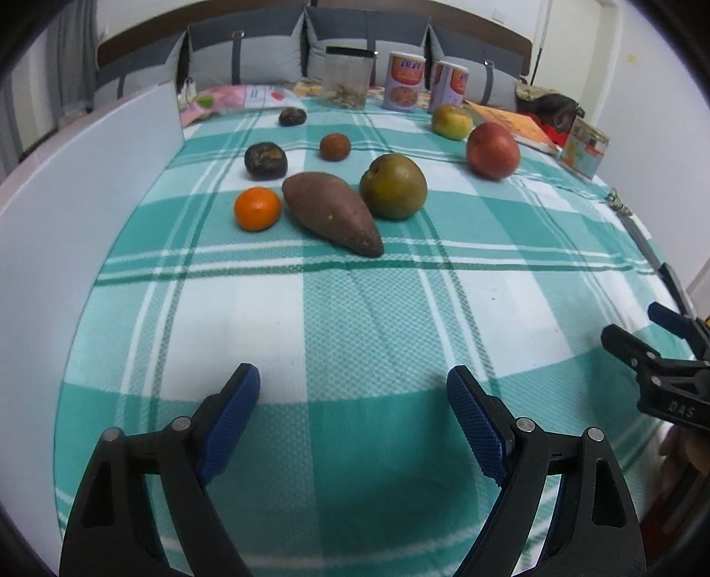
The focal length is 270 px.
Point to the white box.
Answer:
[88,213]

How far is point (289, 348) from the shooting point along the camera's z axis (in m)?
0.130

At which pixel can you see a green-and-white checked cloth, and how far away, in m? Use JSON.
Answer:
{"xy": [355, 310], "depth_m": 0.146}

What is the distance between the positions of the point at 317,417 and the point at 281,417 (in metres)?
0.016

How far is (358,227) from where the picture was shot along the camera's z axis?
0.523 feet

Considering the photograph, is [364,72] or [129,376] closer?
[129,376]

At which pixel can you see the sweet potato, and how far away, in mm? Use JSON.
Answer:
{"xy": [331, 213], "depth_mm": 160}

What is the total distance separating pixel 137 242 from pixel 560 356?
31.9cm

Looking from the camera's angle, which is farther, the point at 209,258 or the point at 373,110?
the point at 373,110

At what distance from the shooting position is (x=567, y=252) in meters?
0.208

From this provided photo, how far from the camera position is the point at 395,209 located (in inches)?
7.23

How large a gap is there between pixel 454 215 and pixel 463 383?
160mm

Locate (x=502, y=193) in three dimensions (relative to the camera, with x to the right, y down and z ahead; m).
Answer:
(0.167, -0.110, 0.257)

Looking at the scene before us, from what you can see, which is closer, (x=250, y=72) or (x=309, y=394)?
(x=309, y=394)

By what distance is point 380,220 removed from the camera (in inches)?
7.76

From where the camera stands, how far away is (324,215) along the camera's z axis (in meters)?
0.161

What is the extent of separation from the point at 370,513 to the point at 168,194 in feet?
0.949

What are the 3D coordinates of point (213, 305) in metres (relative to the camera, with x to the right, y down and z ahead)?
(-0.078, 0.007, 0.141)

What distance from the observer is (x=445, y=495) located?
9.0 cm

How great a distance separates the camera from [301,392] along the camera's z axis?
0.383ft
